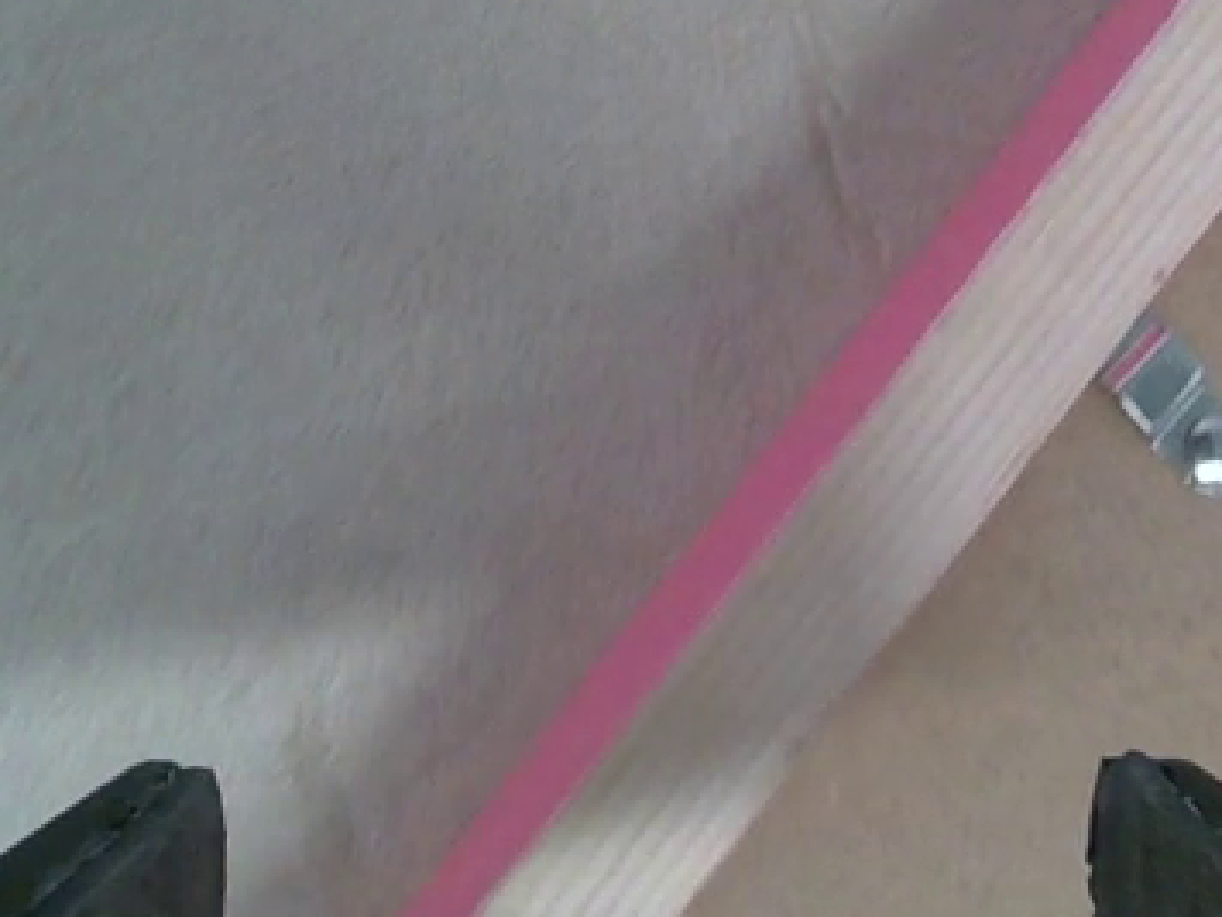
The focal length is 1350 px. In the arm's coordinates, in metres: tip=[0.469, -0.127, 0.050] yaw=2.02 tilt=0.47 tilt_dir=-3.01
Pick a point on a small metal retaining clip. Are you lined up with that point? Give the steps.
Small metal retaining clip: pixel (1155, 376)
Going straight down, the gripper lands at: (622, 752)
Error right in the picture ≈ 0.055 m
Error up in the picture ≈ 0.033 m
Picture right, in the arm's axes = (cos(yaw), sin(yaw)) = (cos(2.02), sin(2.02)) = (-0.434, 0.901)
Picture up, in the arm's axes = (-sin(yaw), cos(yaw)) = (-0.901, -0.434)
Move = error right × picture right + error up × picture up = 0.055 × (-0.434, 0.901) + 0.033 × (-0.901, -0.434) = (-0.054, 0.035) m
New position = tip + move = (0.469, -0.127) + (-0.054, 0.035) = (0.415, -0.092) m
Length of the move = √((-0.054)² + 0.035²) = 0.064 m
Lined up (within 0.02 m)? 0.064 ≥ 0.02, so no
